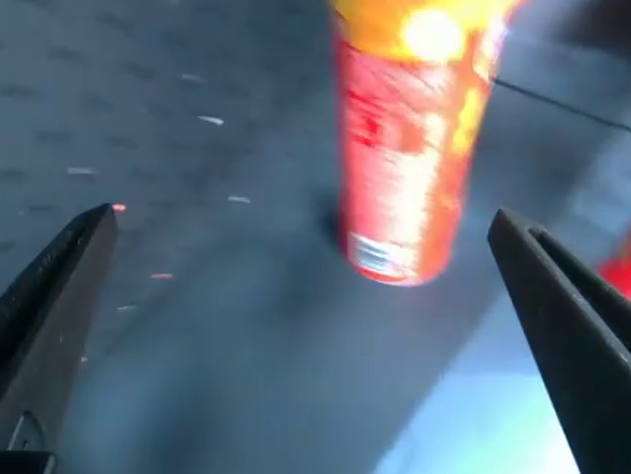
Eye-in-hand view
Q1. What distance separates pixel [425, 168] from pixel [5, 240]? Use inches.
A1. 7.8 in

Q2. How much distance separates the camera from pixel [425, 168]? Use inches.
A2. 8.9 in

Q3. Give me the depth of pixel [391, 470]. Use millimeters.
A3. 243 mm

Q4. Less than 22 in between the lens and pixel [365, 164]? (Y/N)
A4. Y

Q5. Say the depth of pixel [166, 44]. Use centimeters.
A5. 23.5 cm

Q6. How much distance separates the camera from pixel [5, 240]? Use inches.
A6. 8.4 in

